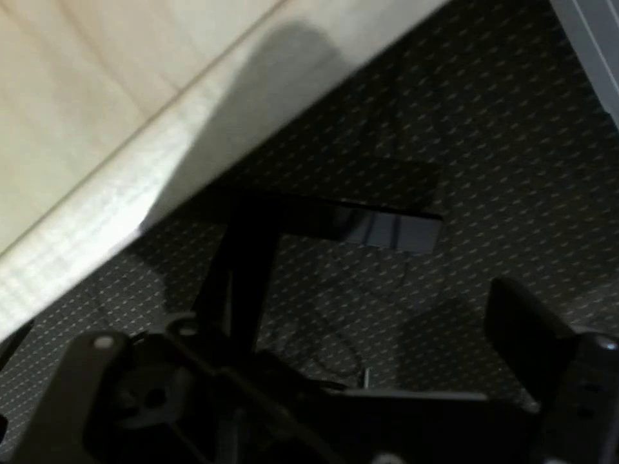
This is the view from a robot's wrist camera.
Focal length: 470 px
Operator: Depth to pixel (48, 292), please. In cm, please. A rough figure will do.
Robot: 16 centimetres
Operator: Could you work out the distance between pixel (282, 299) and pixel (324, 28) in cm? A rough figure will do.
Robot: 94 centimetres
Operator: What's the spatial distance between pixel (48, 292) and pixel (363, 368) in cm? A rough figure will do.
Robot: 101 centimetres
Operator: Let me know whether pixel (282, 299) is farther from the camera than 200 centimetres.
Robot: No
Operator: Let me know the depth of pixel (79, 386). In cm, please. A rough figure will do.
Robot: 9 centimetres
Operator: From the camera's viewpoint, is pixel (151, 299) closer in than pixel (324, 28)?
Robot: No
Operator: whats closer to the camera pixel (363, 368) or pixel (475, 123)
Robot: Pixel (475, 123)
